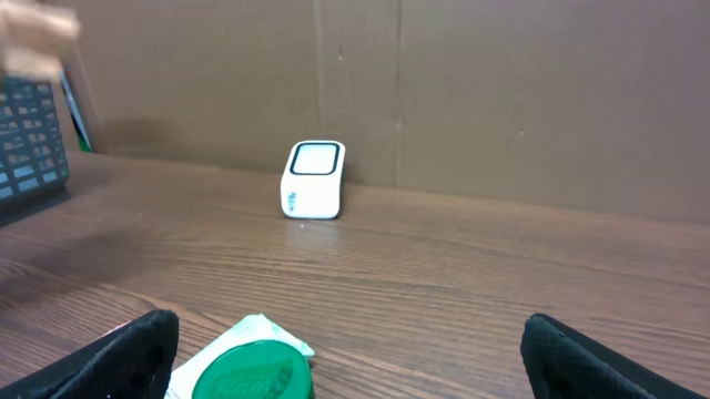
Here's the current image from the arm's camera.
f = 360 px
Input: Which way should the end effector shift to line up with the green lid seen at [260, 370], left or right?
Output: left
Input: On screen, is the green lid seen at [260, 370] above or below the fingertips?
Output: below
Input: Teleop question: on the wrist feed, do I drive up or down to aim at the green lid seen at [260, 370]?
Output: down
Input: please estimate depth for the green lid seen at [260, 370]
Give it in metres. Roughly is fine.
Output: 0.21
